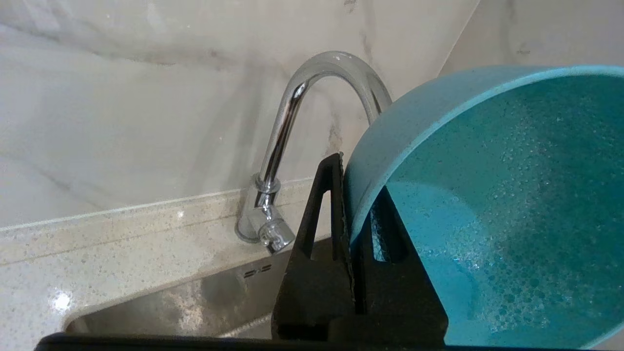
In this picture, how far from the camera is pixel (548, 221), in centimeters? ~15.0 centimeters.
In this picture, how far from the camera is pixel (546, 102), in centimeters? ~12.5 centimeters.
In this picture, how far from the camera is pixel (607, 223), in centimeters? ~13.8 centimeters.
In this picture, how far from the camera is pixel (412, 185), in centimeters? ~16.0 centimeters.
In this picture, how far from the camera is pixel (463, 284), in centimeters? ~16.3 centimeters.
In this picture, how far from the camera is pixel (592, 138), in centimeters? ~12.9 centimeters.
